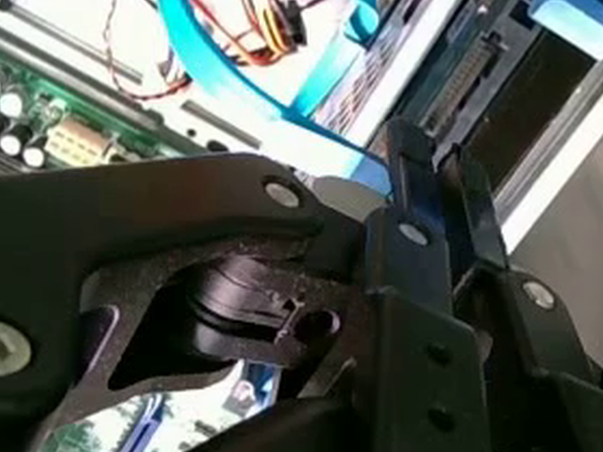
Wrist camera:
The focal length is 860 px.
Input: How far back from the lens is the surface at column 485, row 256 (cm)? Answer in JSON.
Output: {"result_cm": 12.8}
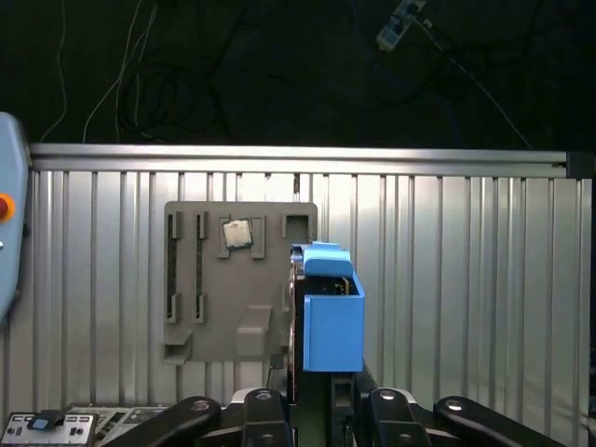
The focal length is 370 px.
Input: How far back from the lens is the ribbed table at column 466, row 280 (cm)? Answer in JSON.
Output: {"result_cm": 51.5}
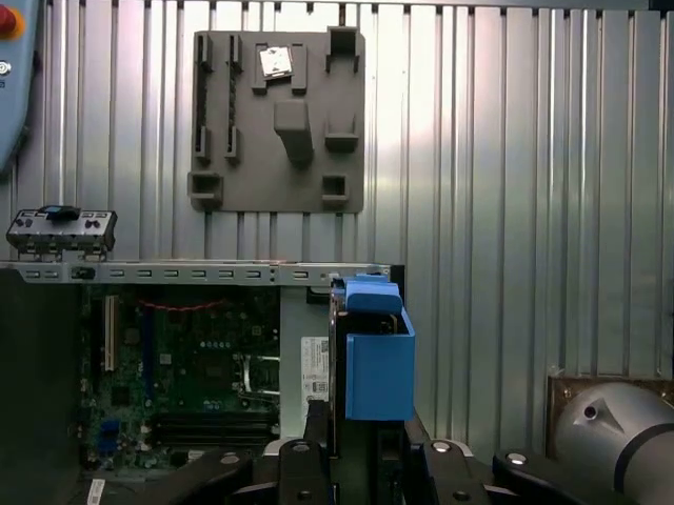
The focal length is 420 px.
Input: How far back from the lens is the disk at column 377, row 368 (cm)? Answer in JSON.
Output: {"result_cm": 11.6}
